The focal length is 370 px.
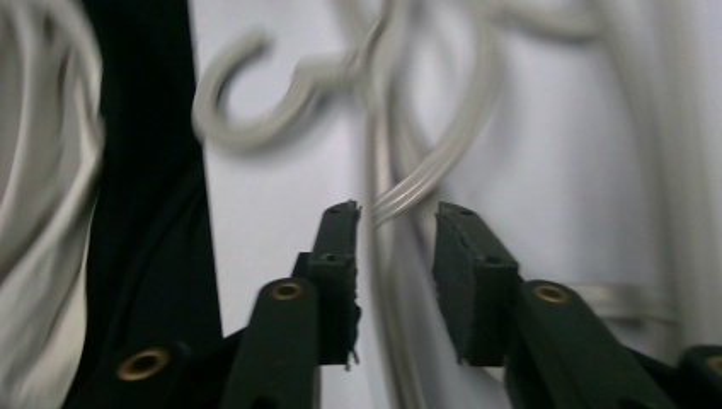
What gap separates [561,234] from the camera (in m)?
0.108

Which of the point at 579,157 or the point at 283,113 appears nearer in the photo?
the point at 579,157

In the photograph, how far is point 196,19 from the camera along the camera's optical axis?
0.658 feet

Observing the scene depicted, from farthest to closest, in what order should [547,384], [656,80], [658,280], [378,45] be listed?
[378,45]
[656,80]
[658,280]
[547,384]

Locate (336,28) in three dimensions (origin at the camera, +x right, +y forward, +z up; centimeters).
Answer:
(-1.2, 17.8, 8.5)

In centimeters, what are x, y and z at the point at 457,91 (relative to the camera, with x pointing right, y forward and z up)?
(3.8, 14.3, 4.4)

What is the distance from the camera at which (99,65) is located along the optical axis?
0.285 m

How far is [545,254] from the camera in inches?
4.23

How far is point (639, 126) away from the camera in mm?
115

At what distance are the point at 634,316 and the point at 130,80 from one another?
335mm

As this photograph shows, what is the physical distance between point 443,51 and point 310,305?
0.417 feet

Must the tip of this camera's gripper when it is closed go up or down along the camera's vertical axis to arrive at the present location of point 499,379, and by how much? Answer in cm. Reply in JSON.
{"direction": "down", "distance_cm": 3.9}

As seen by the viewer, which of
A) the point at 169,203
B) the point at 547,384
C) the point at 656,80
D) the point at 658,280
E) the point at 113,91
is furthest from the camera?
the point at 113,91

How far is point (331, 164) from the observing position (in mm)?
158

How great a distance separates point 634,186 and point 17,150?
0.350 meters

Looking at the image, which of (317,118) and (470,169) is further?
(317,118)

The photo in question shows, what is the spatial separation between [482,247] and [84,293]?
28.3cm

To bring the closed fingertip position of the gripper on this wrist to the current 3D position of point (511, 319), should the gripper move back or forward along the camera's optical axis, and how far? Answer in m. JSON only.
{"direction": "back", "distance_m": 0.042}

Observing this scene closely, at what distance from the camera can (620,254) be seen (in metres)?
0.100

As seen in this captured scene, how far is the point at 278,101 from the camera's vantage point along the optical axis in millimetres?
174

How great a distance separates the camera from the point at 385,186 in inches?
4.87

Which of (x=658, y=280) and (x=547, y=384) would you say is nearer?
(x=547, y=384)

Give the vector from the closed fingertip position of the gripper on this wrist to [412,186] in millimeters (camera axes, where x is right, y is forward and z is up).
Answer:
(8, 6, 12)

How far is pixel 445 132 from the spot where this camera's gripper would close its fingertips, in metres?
0.042

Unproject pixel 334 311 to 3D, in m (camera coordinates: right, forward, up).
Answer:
(-0.005, 0.074, -0.021)

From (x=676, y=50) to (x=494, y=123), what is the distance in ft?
0.228

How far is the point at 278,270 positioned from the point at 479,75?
107mm
